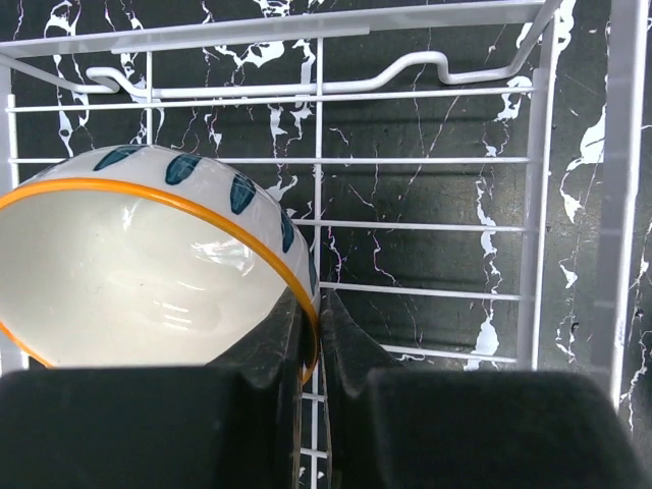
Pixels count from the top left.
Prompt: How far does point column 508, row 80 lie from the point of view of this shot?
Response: 7.5 inches

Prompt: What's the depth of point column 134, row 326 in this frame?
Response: 6.9 inches

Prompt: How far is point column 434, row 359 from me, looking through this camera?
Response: 8.0 inches

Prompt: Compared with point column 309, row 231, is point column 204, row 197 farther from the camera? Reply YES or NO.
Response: NO

